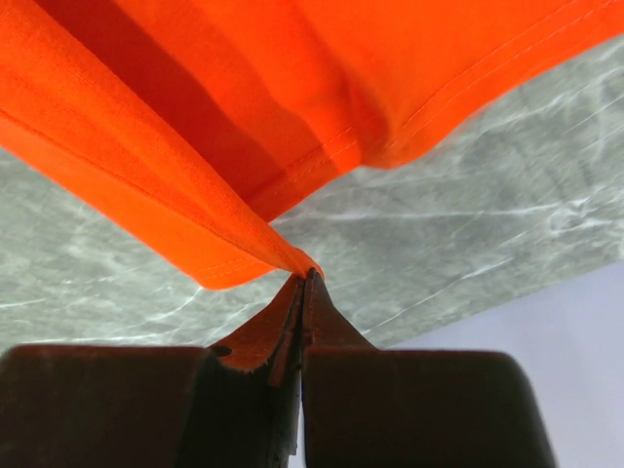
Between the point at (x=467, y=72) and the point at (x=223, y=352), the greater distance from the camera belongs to the point at (x=467, y=72).
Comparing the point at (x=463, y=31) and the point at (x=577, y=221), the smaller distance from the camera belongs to the point at (x=463, y=31).
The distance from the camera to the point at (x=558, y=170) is 181 millimeters.
